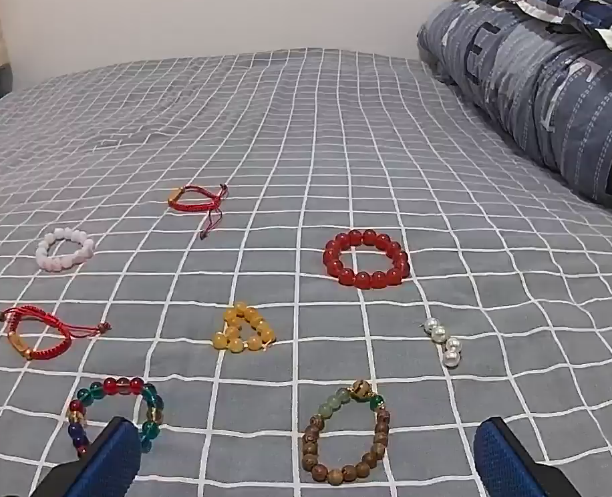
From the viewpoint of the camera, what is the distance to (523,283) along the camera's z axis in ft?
1.06

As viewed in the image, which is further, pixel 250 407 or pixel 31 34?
pixel 31 34

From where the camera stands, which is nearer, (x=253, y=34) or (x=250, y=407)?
(x=250, y=407)

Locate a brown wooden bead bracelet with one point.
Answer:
(346,435)

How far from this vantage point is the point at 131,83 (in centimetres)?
102.5

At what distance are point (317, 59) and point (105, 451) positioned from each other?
118.0 cm

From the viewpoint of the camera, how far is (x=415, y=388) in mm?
240

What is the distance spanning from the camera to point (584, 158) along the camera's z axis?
493 mm

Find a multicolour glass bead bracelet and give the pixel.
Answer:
(123,386)

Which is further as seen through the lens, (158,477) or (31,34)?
(31,34)

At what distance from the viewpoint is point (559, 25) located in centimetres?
58.1

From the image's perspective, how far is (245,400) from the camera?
23.1 centimetres

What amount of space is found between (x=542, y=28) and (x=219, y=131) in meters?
0.64

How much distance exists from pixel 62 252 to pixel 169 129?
43.0 cm

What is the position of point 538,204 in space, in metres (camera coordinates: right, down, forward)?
(0.296, -0.065, 0.468)

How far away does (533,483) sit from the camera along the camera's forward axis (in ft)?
0.23

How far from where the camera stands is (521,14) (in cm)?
68.8

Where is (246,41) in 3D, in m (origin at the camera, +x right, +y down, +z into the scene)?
(-0.181, -0.651, 1.157)

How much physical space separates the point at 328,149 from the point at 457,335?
426 millimetres
